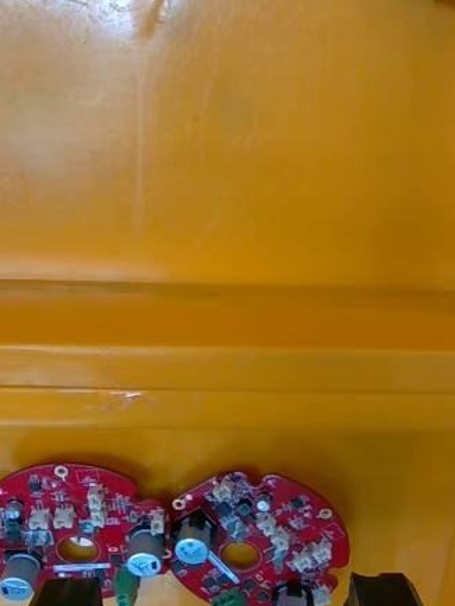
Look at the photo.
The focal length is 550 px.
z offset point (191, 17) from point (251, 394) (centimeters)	2.9
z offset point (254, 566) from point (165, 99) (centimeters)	5.0
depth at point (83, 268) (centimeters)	23.2
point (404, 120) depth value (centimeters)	22.0
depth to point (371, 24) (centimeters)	21.1
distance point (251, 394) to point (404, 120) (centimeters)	12.6
